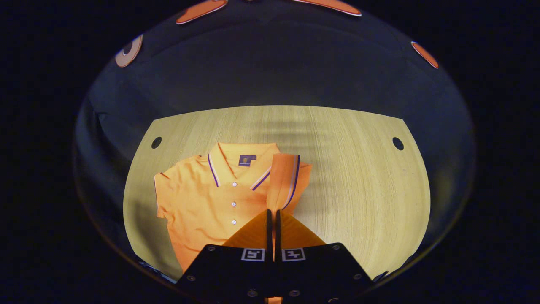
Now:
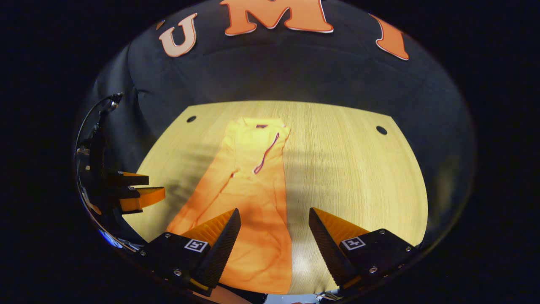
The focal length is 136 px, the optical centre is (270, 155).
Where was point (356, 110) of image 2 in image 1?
[369, 113]
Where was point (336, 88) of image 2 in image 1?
[351, 88]
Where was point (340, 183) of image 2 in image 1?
[354, 237]
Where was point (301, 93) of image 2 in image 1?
[300, 93]
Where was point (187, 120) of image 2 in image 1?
[154, 143]
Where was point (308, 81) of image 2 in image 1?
[313, 77]
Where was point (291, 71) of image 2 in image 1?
[286, 62]
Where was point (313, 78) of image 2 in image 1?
[320, 73]
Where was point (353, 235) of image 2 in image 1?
on the gripper
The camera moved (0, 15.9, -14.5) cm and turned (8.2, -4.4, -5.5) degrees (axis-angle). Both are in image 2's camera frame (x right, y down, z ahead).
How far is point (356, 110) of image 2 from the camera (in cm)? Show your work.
Match in image 1: (369, 113)
Lens distortion: too large to triangulate
Estimated depth ≈ 51.4 cm
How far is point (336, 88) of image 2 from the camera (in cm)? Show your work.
Match in image 1: (351, 88)
Lens distortion: too large to triangulate
Estimated depth ≈ 43.3 cm
